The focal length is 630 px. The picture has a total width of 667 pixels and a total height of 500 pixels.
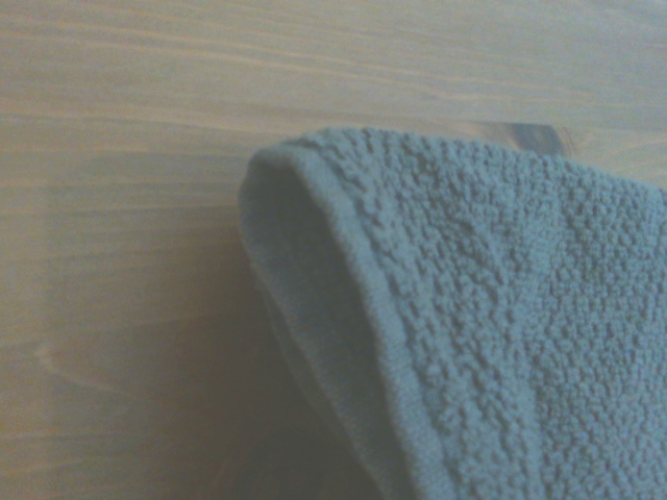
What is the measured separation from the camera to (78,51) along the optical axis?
0.127m

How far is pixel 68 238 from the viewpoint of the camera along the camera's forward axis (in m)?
0.119

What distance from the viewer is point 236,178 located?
0.141 metres

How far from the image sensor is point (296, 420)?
0.137 m

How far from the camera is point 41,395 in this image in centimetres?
11.1

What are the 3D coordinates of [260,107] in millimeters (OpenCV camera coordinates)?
(-17, -35, 149)

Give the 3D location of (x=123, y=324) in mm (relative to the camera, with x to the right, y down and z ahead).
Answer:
(-40, 13, 121)

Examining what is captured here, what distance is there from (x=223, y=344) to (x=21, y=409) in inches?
1.53

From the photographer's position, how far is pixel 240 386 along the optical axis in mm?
132

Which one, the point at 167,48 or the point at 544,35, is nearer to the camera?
the point at 167,48

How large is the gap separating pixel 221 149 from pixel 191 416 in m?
0.058

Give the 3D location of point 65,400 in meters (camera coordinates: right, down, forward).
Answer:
(-0.047, 0.025, 0.113)

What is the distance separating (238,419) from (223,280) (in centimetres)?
2.9

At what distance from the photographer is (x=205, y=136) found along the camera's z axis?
0.139m

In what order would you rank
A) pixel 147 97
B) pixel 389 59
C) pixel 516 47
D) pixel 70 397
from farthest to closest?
pixel 516 47, pixel 389 59, pixel 147 97, pixel 70 397

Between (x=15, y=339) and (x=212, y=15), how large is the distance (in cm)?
8.4

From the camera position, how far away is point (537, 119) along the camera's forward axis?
0.209 metres

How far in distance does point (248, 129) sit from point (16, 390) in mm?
73

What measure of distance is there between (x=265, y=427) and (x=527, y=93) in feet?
0.467

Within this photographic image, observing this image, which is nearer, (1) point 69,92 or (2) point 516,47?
(1) point 69,92

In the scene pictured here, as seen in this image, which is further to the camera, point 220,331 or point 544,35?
point 544,35

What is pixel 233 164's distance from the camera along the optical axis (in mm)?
142

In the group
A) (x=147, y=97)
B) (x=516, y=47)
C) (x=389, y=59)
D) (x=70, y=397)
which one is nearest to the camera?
(x=70, y=397)
